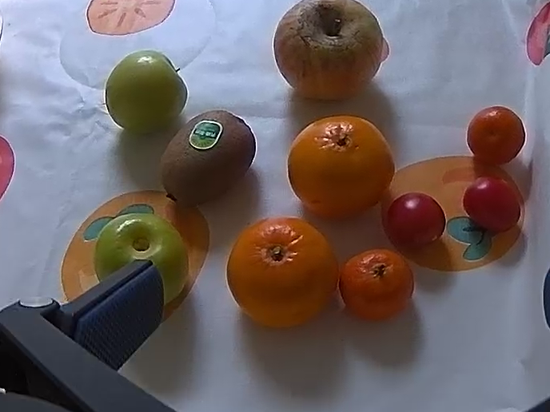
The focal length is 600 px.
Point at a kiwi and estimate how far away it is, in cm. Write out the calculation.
Pixel: (207, 156)
Endpoints: (169, 196), (244, 121)
Size in the image = √((244 - 169)² + (196 - 121)²) = 106 px
Physical size ≈ 6.5 cm
Depth = focal length × physical size / size in the image = 600 × 6.5 / 106 = 36.8 cm
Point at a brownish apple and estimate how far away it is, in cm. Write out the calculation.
Pixel: (329, 46)
Endpoints: (283, 77), (375, 16)
Size in the image = √((375 - 283)² + (77 - 16)²) = 110 px
Physical size ≈ 7.3 cm
Depth = focal length × physical size / size in the image = 600 × 7.3 / 110 = 39.8 cm
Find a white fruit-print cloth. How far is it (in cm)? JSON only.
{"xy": [261, 354], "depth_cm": 30.2}
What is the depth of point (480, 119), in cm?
37.4
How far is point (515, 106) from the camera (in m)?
0.416
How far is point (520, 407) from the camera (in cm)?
27.5
